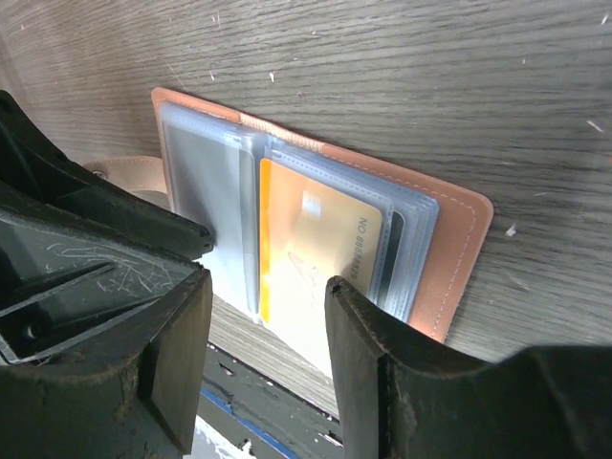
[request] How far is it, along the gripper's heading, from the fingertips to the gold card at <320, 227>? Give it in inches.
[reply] 0.7
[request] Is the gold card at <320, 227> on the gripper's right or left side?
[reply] right
